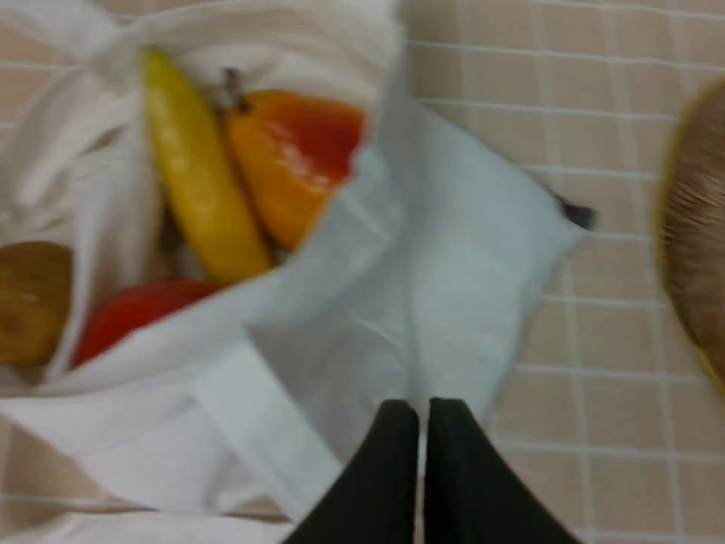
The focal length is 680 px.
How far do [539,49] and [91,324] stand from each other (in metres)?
0.30

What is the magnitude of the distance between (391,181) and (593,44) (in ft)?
0.76

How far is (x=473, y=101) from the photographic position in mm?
401

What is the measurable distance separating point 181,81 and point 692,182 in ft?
0.90

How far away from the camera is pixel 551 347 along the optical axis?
35.6 cm

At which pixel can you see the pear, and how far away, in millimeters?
(292, 162), 303 millimeters

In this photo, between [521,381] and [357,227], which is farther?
[521,381]

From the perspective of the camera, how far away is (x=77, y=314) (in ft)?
0.89

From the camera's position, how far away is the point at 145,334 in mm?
243

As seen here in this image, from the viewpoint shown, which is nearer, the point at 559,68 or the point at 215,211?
the point at 215,211

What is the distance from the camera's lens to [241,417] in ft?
0.73

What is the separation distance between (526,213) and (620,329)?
0.08 metres

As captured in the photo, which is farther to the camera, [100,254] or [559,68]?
[559,68]

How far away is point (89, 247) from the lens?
28.3cm

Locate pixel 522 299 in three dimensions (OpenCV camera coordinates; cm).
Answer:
(8.6, 1.5, 36.0)

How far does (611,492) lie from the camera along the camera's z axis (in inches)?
13.20

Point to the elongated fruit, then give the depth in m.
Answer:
(196, 182), 0.303 m

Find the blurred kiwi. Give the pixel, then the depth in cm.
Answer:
[12,301], 26.6 cm

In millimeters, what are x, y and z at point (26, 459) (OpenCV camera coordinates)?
(-155, 87, 328)

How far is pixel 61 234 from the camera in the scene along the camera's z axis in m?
0.32
